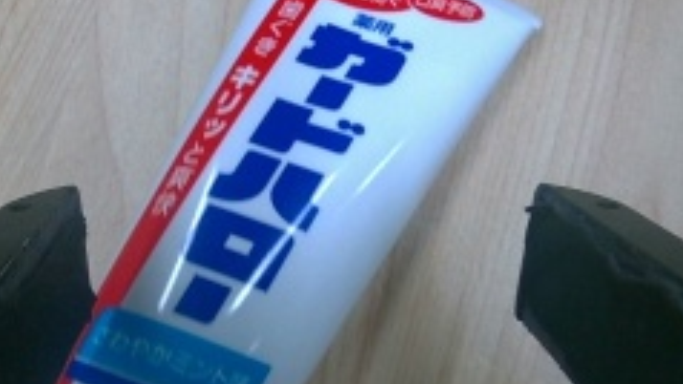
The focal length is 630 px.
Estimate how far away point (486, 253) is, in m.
0.14
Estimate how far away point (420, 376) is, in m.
0.13
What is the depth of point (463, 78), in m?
0.13
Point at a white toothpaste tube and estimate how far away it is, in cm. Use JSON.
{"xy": [374, 50], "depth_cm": 12.6}
